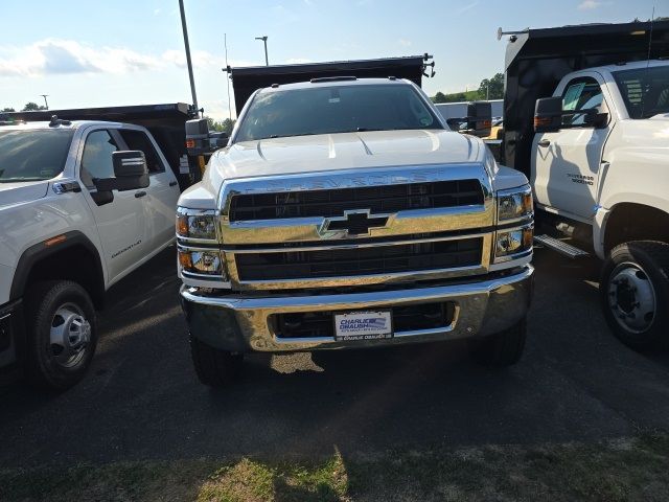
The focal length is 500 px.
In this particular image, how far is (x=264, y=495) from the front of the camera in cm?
247

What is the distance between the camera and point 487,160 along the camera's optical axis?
9.55ft

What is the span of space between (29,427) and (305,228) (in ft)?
7.39

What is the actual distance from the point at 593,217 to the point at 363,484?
3.30m

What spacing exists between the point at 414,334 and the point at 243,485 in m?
1.19

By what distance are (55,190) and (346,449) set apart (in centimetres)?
285

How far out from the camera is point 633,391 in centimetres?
321

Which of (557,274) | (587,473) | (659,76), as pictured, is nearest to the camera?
(587,473)

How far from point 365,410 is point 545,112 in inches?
123

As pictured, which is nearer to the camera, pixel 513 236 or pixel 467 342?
pixel 513 236

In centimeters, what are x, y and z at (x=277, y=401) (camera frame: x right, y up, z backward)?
(-38, -100, -333)

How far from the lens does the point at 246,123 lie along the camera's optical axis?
4.23 m

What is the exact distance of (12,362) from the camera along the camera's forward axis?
121 inches

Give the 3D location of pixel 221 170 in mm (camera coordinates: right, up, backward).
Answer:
(-669, 472, -2955)

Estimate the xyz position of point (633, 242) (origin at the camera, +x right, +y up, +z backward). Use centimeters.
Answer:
(231, 7, -387)

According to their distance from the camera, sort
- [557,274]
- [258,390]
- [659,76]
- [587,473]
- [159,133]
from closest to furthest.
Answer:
[587,473], [258,390], [659,76], [557,274], [159,133]

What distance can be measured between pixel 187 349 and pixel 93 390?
798mm

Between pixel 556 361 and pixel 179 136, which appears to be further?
pixel 179 136

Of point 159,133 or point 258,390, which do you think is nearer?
point 258,390

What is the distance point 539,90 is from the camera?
592cm

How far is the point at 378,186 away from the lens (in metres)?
2.61

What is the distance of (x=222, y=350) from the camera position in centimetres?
313

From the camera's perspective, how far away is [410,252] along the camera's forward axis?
2.75 metres
